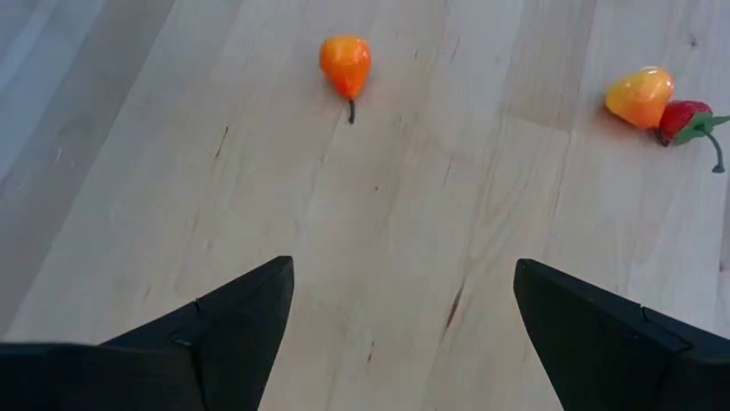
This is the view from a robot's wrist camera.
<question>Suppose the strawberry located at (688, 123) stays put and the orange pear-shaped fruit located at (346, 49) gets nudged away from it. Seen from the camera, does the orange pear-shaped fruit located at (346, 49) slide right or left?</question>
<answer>left</answer>
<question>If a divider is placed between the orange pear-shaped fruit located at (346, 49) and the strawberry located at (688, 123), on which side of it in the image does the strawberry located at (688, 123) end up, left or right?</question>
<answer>right</answer>
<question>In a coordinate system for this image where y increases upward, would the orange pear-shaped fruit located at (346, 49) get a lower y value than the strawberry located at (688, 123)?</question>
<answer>no</answer>
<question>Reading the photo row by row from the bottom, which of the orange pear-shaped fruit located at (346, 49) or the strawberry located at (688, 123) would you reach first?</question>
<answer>the strawberry</answer>
